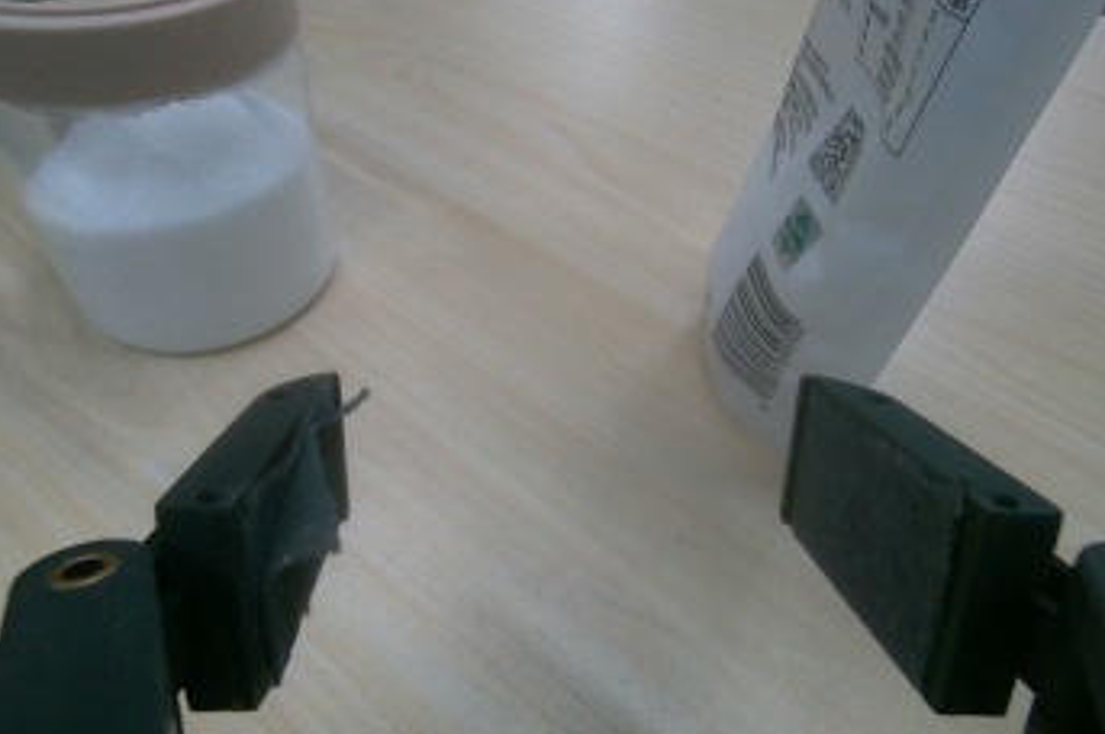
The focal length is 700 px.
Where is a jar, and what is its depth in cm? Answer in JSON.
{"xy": [133, 88], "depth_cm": 14.1}
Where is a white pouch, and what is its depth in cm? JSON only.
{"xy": [932, 59], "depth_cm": 11.0}
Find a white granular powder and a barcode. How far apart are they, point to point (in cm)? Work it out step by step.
White granular powder: pixel (172, 194), depth ≈ 16.4 cm
Barcode: pixel (761, 329), depth ≈ 16.7 cm
Offset in the image plane ≈ 14.3 cm
Depth offset = 16.7 - 16.4 = 0.3 cm
Total distance = √(offset in the image plane² + depth offset²) = √(14.3² + 0.3²) = 14.3 cm
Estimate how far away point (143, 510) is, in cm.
16.8
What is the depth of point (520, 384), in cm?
19.9
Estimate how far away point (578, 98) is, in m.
0.316
